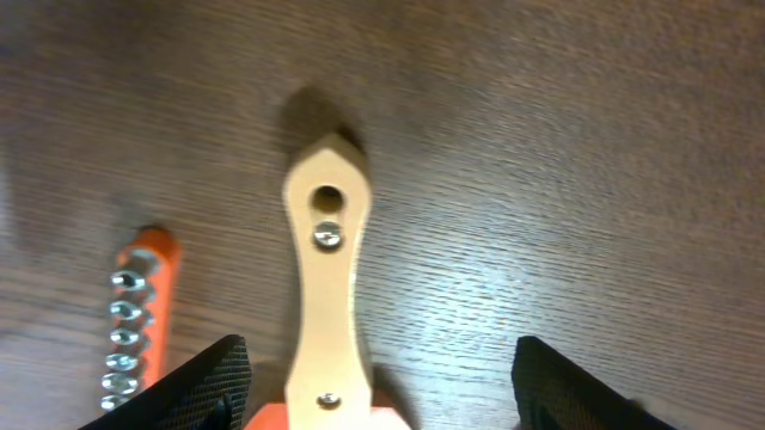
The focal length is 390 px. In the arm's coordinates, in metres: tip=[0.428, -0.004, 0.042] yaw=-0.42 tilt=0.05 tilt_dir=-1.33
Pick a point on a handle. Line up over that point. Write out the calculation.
Handle: pixel (325, 275)
Spot straight below the gripper: (375, 247)
Error right in the image ≈ -0.017 m
Error up in the image ≈ -0.002 m
Image right, in the arm's axes = (cos(yaw), sin(yaw)) = (cos(-0.42), sin(-0.42)) = (0.913, -0.408)
Image up, in the arm's axes = (-sin(yaw), cos(yaw)) = (0.408, 0.913)
Move = error right × image right + error up × image up = -0.017 × (0.913, -0.408) + (-0.002) × (0.408, 0.913) = (-0.016, 0.005) m
Target = tip + move = (0.428, -0.004) + (-0.016, 0.005) = (0.412, 0.001) m
Length of the move = √((-0.016)² + 0.005²) = 0.017 m
Lined up before moving (within 0.02 m)? 0.017 < 0.02, so yes
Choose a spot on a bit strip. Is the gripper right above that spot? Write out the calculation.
Bit strip: pixel (136, 323)
Spot straight below the gripper: (375, 247)
Error right in the image ≈ -0.084 m
Error up in the image ≈ -0.022 m
Image right, in the arm's axes = (cos(yaw), sin(yaw)) = (cos(-0.42), sin(-0.42)) = (0.913, -0.408)
Image up, in the arm's axes = (-sin(yaw), cos(yaw)) = (0.408, 0.913)
Move = error right × image right + error up × image up = -0.084 × (0.913, -0.408) + (-0.022) × (0.408, 0.913) = (-0.086, 0.014) m
Target = tip + move = (0.428, -0.004) + (-0.086, 0.014) = (0.342, 0.010) m
Length of the move = √((-0.086)² + 0.014²) = 0.087 m
Lined up (within 0.02 m)? 0.087 ≥ 0.02, so no
